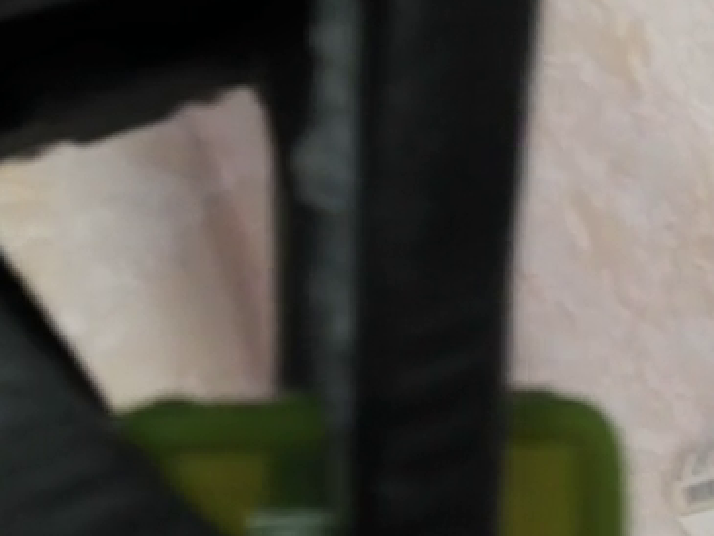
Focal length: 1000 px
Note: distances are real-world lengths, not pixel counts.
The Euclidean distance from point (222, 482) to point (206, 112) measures 9 inches.
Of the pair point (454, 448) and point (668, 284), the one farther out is point (668, 284).
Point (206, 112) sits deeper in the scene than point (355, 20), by 9 inches.
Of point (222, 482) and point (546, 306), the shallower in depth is point (222, 482).
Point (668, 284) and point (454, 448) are 12 inches apart.
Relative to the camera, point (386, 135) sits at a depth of 2 inches.
